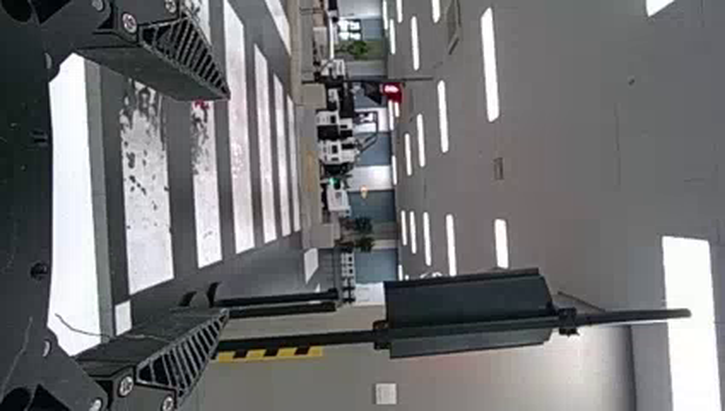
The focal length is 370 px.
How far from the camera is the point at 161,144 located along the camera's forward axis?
6.705 ft

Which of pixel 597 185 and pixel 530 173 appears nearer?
pixel 597 185

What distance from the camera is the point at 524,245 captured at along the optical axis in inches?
146.08

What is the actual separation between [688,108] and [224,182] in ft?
9.684

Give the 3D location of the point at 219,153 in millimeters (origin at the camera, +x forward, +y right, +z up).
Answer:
(2877, -1117, 391)

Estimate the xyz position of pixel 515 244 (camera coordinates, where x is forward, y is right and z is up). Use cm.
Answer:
(389.0, 160.5, -42.8)

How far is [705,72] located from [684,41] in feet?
0.685

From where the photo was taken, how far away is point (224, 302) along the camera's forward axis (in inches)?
101.18

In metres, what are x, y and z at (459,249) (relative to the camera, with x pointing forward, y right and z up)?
(6.097, 1.579, -0.754)

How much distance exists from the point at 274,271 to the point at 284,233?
79.3 centimetres

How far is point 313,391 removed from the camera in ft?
7.143

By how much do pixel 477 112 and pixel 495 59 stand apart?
777 millimetres

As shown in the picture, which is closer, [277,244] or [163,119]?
[163,119]

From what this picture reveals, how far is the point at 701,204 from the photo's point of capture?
174.7 cm

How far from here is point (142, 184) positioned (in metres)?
1.834

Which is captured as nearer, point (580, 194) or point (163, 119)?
point (163, 119)

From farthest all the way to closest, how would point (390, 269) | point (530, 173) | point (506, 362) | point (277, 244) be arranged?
point (390, 269) > point (277, 244) > point (530, 173) > point (506, 362)

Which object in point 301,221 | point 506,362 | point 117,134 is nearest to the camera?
point 117,134

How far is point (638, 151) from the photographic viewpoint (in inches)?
83.58

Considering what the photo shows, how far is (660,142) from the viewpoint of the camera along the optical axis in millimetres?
1966

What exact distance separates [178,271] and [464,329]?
1608 millimetres

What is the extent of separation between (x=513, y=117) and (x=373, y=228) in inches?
383.96

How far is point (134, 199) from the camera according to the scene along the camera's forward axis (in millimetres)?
1762
